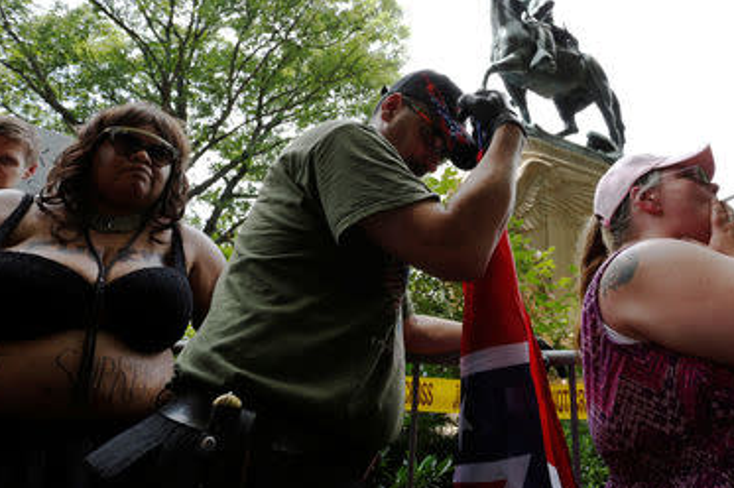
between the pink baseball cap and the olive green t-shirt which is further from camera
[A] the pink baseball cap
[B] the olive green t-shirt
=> [A]
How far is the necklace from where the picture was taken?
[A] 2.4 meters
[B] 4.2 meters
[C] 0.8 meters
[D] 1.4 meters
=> [D]
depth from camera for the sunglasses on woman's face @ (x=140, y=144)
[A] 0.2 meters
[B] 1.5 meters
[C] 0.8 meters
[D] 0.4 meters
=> [B]
